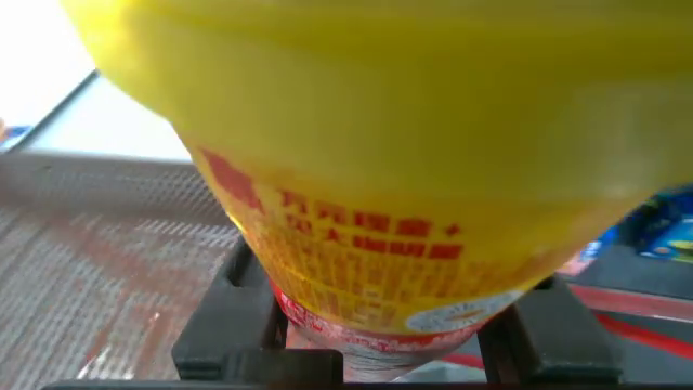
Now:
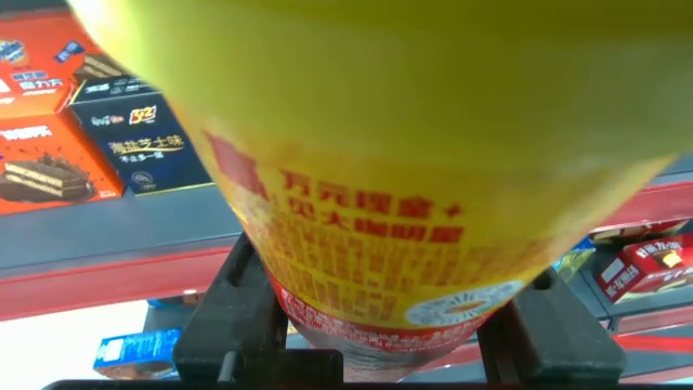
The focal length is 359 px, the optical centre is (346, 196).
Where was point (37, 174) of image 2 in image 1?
out of view
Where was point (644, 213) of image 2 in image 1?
out of view
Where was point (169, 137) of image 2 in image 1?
out of view
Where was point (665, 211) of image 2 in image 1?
out of view
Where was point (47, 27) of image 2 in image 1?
out of view
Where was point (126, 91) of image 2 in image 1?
out of view
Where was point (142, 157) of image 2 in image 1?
out of view
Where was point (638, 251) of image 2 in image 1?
out of view
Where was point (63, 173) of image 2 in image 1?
out of view
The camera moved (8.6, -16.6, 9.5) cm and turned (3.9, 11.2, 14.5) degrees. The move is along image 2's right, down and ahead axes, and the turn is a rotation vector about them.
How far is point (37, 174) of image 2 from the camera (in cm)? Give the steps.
Match in image 1: out of view, so can't triangulate
Depth ≈ 30.1 cm
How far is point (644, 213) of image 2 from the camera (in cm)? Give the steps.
Match in image 1: out of view, so can't triangulate
Depth ≈ 33.9 cm
